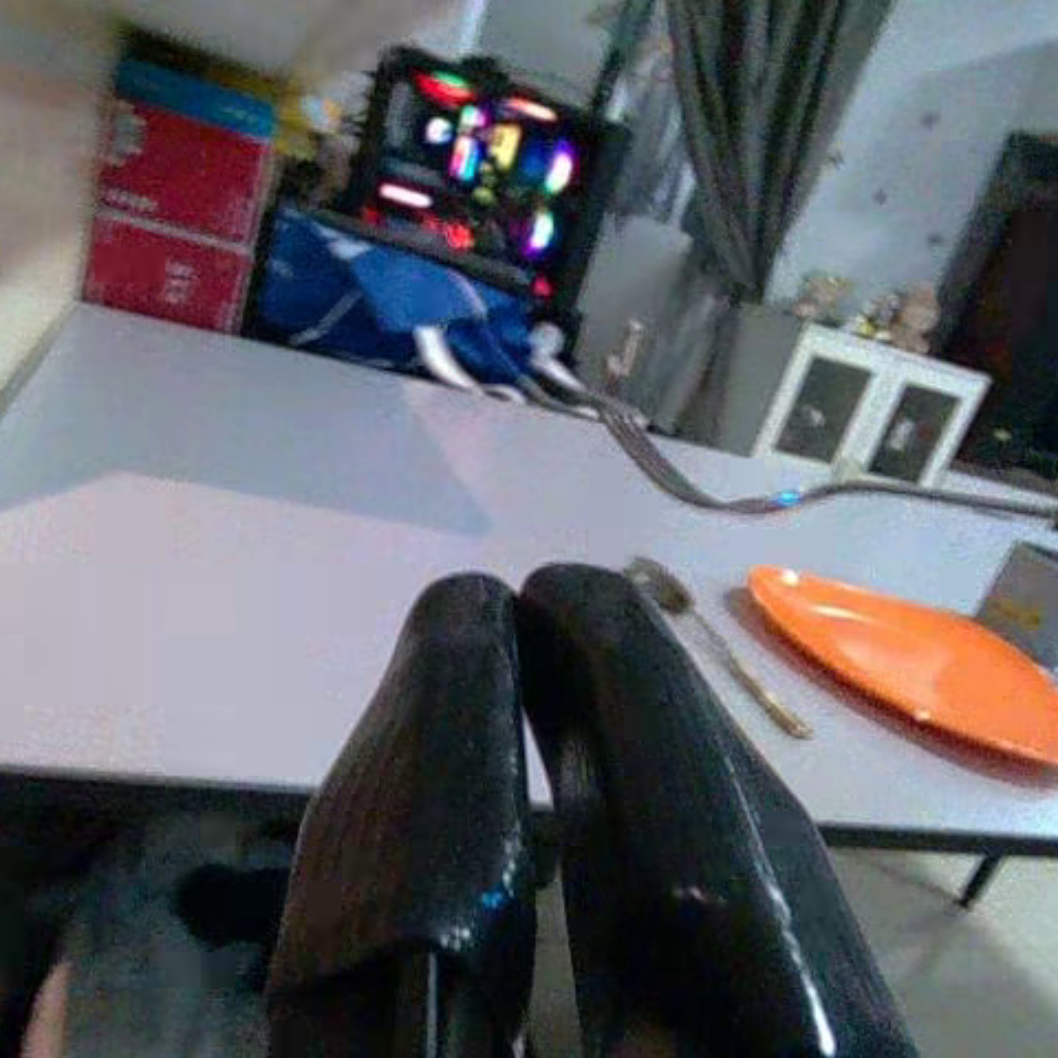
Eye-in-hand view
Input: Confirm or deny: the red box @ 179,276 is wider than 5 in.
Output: nope
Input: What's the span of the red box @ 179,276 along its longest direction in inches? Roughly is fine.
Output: approx. 6 in
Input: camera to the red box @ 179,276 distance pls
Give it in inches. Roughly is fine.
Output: approx. 35 in
